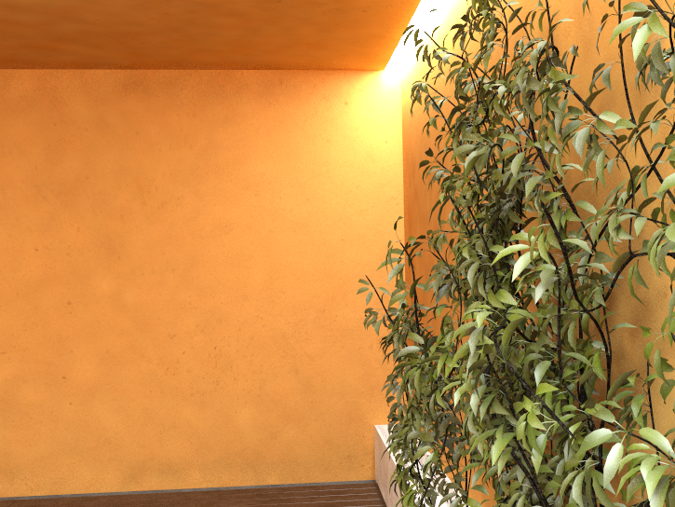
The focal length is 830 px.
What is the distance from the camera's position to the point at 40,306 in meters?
5.90

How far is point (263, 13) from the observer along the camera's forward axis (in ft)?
15.2

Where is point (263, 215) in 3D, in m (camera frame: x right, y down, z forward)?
(-0.53, -0.27, 6.00)

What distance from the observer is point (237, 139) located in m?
5.99

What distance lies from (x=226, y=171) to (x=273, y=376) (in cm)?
152

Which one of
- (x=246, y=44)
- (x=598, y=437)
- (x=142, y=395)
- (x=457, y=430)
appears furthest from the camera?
(x=142, y=395)

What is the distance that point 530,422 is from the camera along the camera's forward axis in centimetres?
144

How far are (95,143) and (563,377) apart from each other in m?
4.88

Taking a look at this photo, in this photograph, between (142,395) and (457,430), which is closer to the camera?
(457,430)

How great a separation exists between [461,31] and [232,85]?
3290 millimetres

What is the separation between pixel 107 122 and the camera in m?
5.94

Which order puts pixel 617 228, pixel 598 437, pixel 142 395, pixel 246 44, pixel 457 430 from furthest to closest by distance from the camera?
pixel 142 395 → pixel 246 44 → pixel 457 430 → pixel 617 228 → pixel 598 437

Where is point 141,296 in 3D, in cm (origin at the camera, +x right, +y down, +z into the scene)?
(-139, 31, 594)

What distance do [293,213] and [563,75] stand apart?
4.46 m

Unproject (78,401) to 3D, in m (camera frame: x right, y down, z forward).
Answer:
(-1.83, 1.04, 5.91)

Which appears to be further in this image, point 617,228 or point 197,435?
point 197,435

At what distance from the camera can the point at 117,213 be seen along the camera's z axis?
5.94 metres

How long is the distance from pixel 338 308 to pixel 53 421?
7.09 feet

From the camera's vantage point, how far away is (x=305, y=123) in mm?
6024

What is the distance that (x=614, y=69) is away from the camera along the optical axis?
217 cm

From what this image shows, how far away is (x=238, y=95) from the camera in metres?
6.00

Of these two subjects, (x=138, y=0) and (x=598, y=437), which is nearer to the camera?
(x=598, y=437)

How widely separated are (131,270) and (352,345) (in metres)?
1.67
